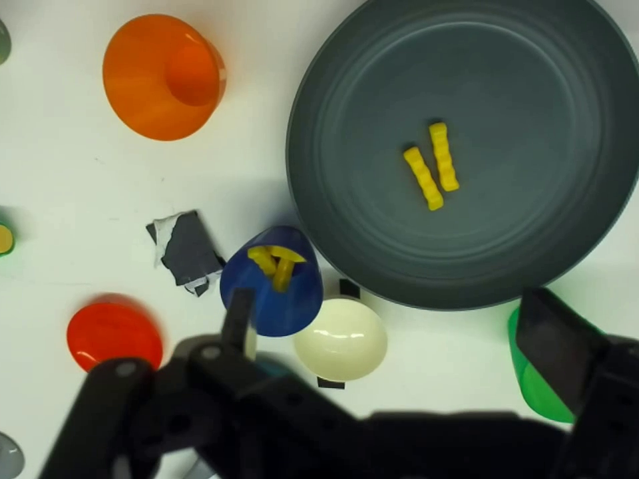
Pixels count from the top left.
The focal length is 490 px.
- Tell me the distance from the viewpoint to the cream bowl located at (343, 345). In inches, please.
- 17.2 inches
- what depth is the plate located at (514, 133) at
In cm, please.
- 37.7 centimetres
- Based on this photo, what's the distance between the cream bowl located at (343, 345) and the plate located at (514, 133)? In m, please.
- 0.223 metres
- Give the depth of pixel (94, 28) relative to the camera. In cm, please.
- 37.5 centimetres
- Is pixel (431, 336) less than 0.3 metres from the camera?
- no
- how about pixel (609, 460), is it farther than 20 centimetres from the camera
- no
